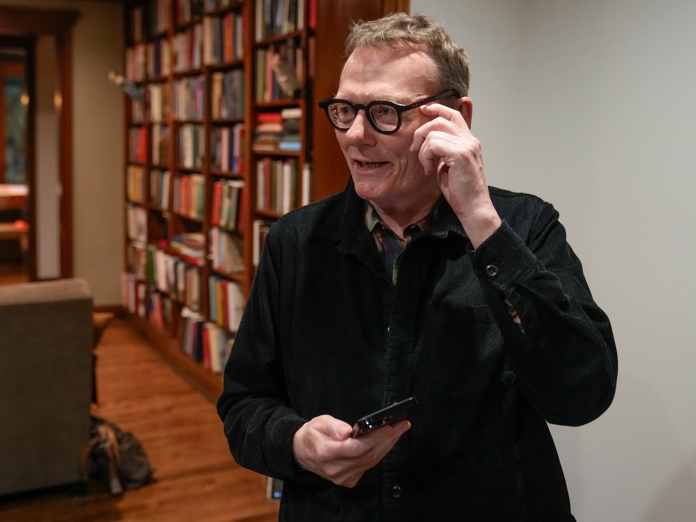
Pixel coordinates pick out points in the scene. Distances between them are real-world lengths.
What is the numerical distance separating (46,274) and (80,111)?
1.51 m

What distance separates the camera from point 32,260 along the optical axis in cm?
629

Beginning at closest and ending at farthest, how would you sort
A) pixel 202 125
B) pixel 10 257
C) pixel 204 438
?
pixel 204 438 < pixel 202 125 < pixel 10 257

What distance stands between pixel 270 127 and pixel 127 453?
5.60ft

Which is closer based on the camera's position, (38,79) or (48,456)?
(48,456)

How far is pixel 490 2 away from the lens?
2.30m

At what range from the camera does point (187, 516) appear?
2.93 meters

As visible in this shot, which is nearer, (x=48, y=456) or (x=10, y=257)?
(x=48, y=456)

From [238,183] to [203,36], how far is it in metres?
0.98

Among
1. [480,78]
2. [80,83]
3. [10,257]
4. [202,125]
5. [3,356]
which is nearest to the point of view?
[480,78]

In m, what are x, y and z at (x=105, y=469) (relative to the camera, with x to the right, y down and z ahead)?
(-1.10, 0.95, 3.19)

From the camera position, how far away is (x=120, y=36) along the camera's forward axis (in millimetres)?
6048

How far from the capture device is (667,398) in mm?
1943

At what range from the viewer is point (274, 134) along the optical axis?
3.55 meters

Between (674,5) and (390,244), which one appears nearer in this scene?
(390,244)

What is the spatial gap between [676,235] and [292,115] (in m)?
1.94

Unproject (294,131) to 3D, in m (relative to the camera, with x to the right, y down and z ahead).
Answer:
(-0.26, -0.62, 3.38)

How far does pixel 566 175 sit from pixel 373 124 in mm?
1273

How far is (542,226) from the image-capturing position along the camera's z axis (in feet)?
3.83

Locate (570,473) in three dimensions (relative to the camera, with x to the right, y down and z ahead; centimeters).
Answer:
(70, 67, 225)

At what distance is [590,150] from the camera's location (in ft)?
7.00

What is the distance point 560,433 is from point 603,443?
0.55 feet

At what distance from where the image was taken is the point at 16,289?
9.26 feet
